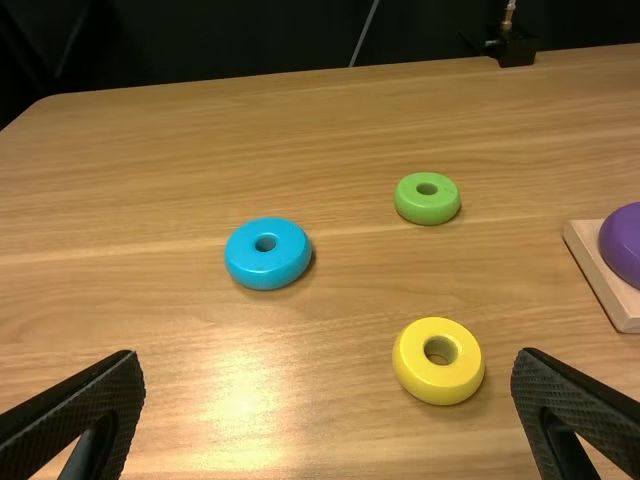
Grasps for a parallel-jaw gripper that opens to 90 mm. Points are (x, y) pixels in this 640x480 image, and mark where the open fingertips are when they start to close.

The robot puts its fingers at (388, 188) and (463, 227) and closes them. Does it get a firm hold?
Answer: Yes

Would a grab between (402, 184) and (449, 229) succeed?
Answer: Yes

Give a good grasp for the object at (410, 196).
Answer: [[380, 199], [472, 209]]

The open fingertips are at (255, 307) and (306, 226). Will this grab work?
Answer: Yes

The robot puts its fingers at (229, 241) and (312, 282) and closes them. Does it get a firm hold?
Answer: Yes

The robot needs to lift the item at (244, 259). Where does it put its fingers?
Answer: [[213, 273], [323, 246]]

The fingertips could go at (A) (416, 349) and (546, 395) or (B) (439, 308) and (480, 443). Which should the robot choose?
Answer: B

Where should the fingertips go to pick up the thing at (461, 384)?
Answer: [[376, 348], [500, 389]]

